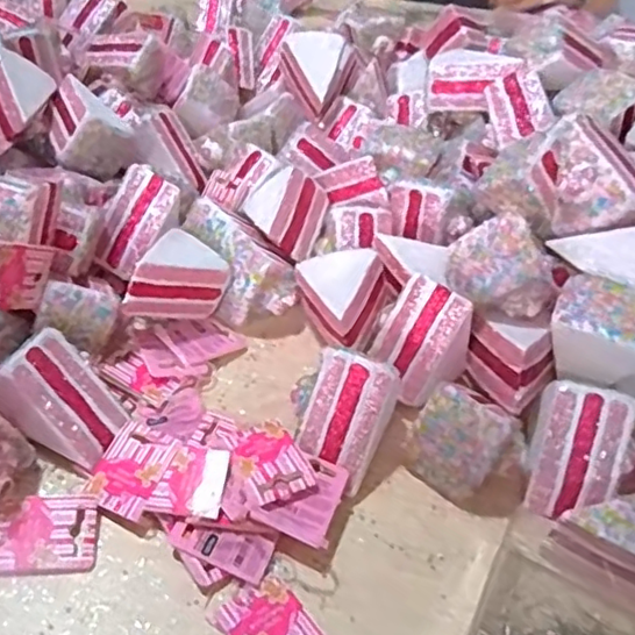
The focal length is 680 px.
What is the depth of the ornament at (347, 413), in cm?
45.4
